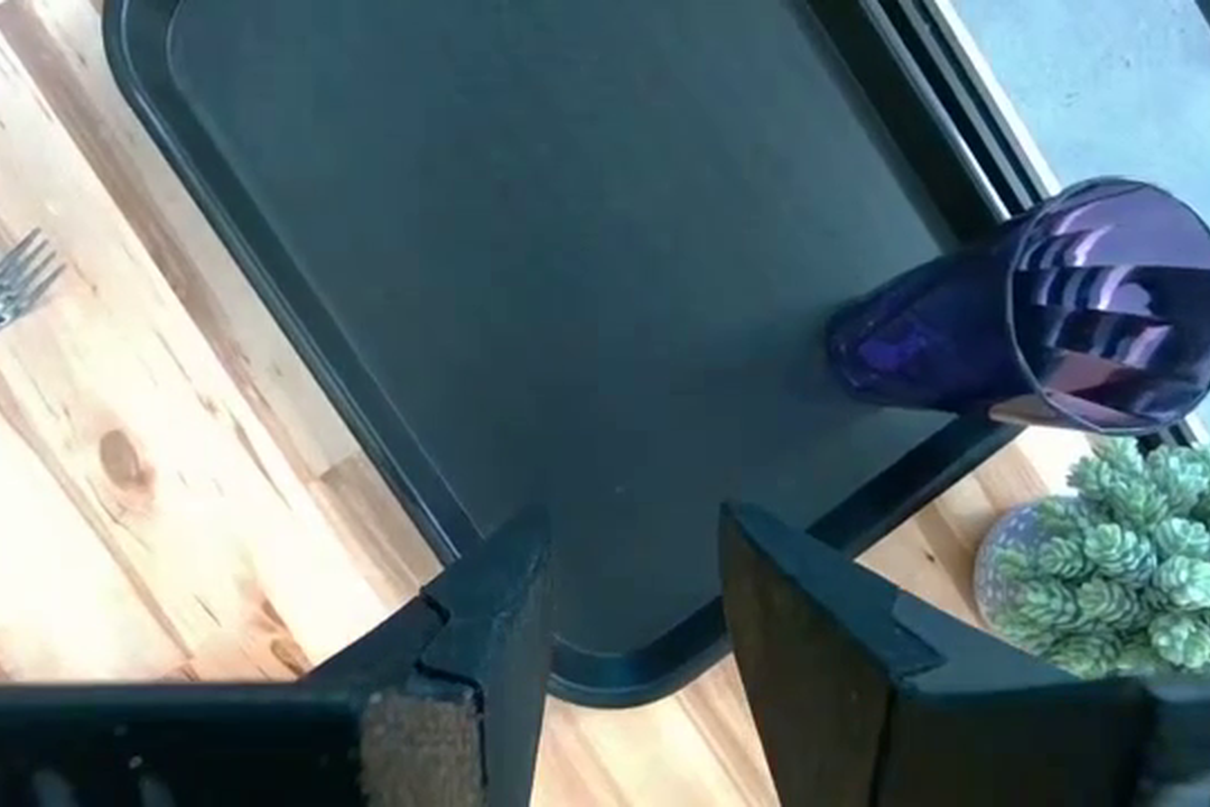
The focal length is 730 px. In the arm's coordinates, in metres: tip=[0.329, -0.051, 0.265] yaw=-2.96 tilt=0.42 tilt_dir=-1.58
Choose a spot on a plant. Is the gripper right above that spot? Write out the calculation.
Plant: at (1141, 586)
Going straight down, the gripper lands at: (553, 468)
Gap right in the image: about 0.244 m
Gap up in the image: about -0.048 m
Image right, in the arm's axes = (cos(yaw), sin(yaw)) = (cos(-2.96), sin(-2.96)) = (-0.984, -0.181)
Image up, in the arm's axes = (-sin(yaw), cos(yaw)) = (0.181, -0.984)
Move = gap right * image right + gap up * image up = 0.244 * (-0.984, -0.181) + (-0.048) * (0.181, -0.984) = (-0.249, 0.003) m
Goal = tip + move = (0.329, -0.051) + (-0.249, 0.003) = (0.080, -0.048) m
Distance to move = sqrt((-0.249)^2 + 0.003^2) = 0.249 m
Lined up (within 0.02 m)? 0.249 >= 0.02, so no
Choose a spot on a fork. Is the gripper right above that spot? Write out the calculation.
Fork: at (3, 294)
Going straight down, the gripper lands at: (553, 468)
Gap right in the image: about -0.272 m
Gap up in the image: about 0.086 m
Image right, in the arm's axes = (cos(yaw), sin(yaw)) = (cos(-2.96), sin(-2.96)) = (-0.984, -0.181)
Image up, in the arm's axes = (-sin(yaw), cos(yaw)) = (0.181, -0.984)
Move = gap right * image right + gap up * image up = -0.272 * (-0.984, -0.181) + 0.086 * (0.181, -0.984) = (0.283, -0.035) m
Goal = tip + move = (0.329, -0.051) + (0.283, -0.035) = (0.612, -0.086) m
Distance to move = sqrt(0.283^2 + (-0.035)^2) = 0.285 m
Lined up (within 0.02 m)? 0.285 >= 0.02, so no
